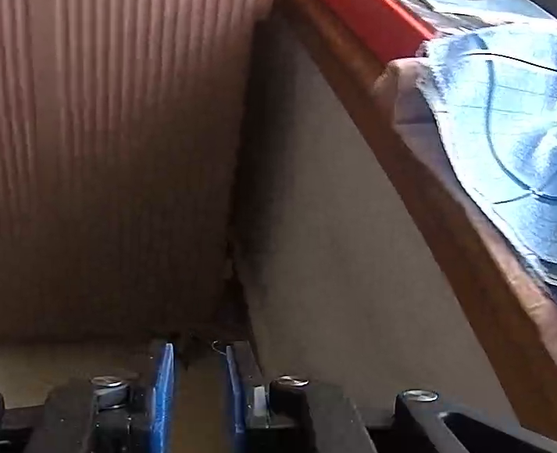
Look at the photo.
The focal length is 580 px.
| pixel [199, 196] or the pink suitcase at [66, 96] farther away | Pixel [199, 196] |
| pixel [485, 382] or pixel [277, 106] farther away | Pixel [277, 106] |
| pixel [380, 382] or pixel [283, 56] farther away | Pixel [283, 56] |
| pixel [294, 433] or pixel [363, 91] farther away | Pixel [363, 91] |
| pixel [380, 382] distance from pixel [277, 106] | 39cm |
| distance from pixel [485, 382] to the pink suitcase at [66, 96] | 53cm |
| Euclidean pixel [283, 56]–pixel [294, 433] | 66cm |
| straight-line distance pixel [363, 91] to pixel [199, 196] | 35cm |
